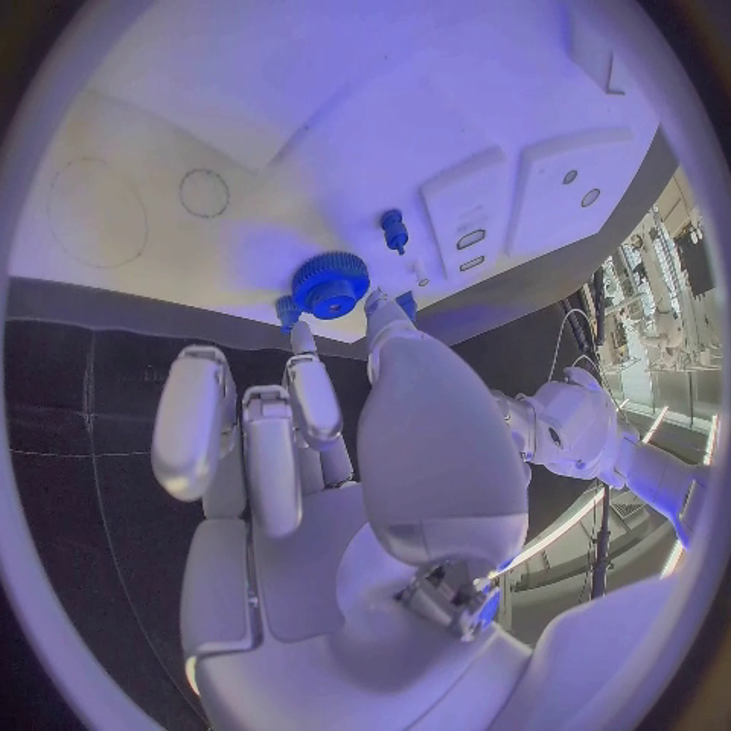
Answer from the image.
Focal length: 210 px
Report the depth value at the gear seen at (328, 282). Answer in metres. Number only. 0.136
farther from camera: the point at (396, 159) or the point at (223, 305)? point at (223, 305)
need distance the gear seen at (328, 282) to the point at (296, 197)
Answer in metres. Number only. 0.056
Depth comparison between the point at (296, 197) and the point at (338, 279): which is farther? point at (338, 279)
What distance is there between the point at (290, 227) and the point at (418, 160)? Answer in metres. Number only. 0.072
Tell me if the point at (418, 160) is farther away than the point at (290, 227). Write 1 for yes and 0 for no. 0
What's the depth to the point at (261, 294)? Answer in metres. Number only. 0.147
